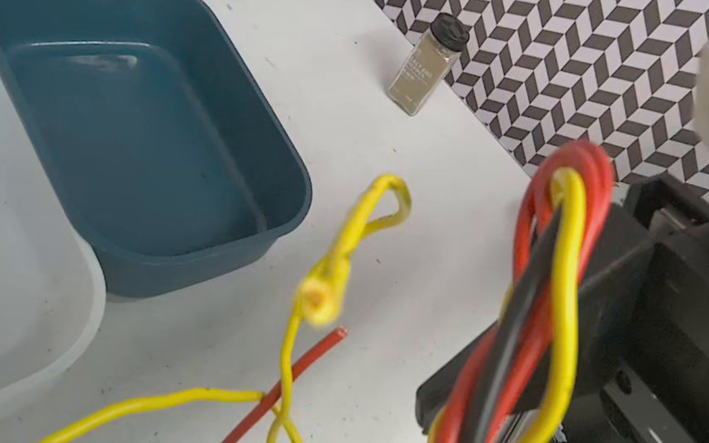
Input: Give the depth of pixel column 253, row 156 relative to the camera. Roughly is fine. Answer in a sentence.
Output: The camera depth at pixel column 253, row 156 is 48 cm.
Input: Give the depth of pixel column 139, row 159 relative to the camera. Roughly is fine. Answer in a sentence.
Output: In this image, the depth of pixel column 139, row 159 is roughly 47 cm.
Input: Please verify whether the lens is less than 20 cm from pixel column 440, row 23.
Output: no
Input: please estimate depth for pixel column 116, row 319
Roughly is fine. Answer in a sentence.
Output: Seen from the camera, pixel column 116, row 319 lies at a depth of 39 cm.
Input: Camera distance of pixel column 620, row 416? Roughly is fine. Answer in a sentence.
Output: The camera's distance to pixel column 620, row 416 comes out to 18 cm.
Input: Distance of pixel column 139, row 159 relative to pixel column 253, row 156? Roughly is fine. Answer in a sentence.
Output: A string stretched from pixel column 253, row 156 to pixel column 139, row 159 would measure 9 cm.
